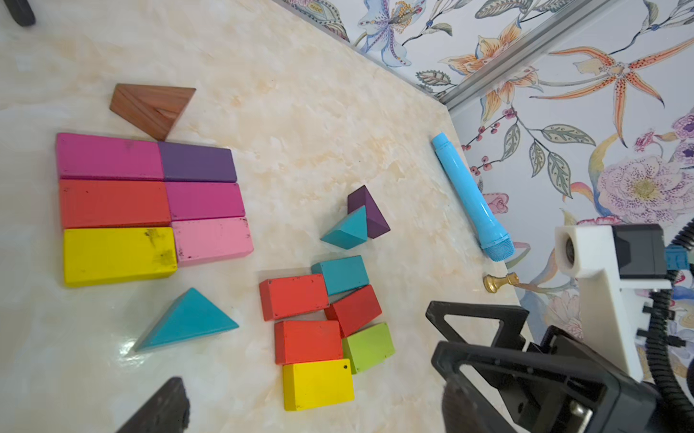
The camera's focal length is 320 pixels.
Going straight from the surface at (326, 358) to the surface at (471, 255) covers 37.5 cm.
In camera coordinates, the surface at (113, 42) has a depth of 24.6 cm.
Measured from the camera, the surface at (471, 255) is 56.5 cm away.
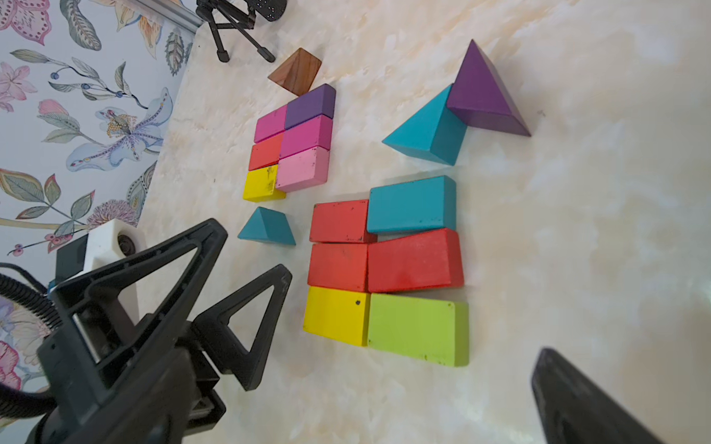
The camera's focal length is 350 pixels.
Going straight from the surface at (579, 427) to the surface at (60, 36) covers 83.9 cm.
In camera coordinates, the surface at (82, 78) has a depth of 62.3 cm.
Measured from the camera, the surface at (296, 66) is 33.3 cm away.
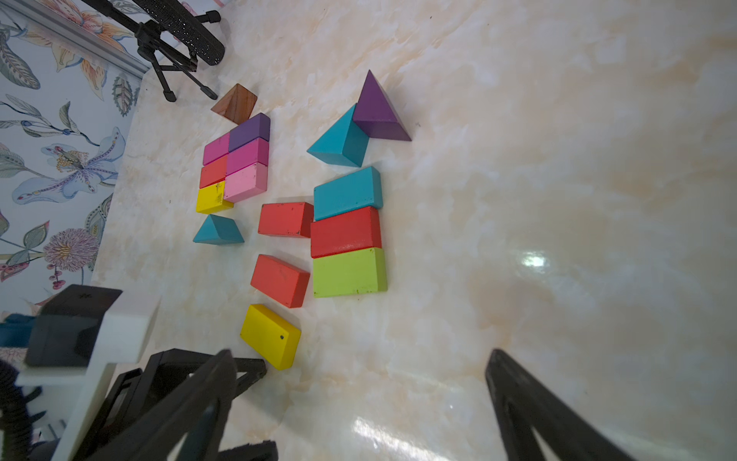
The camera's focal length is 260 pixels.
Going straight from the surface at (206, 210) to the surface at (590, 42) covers 39.5 cm.
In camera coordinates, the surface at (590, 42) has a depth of 15.6 cm.
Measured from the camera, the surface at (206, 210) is 33.6 cm away.
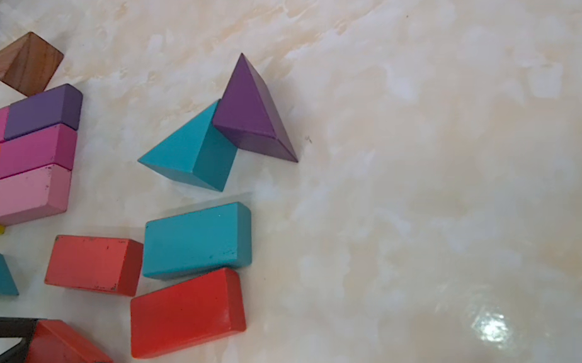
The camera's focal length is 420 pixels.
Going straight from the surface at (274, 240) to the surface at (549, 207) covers 12.8 cm.
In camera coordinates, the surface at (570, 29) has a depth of 19.9 cm.
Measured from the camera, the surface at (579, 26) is 19.8 cm away.
